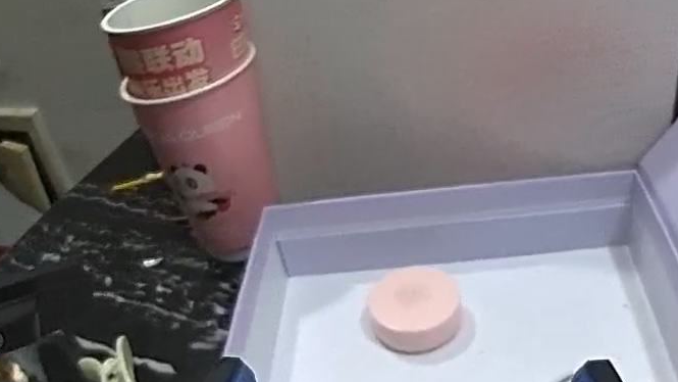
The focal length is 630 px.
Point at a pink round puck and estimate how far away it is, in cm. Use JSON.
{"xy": [412, 307], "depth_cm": 33.1}
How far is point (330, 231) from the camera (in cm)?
37.1
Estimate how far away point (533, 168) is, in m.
0.367
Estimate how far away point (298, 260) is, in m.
0.384
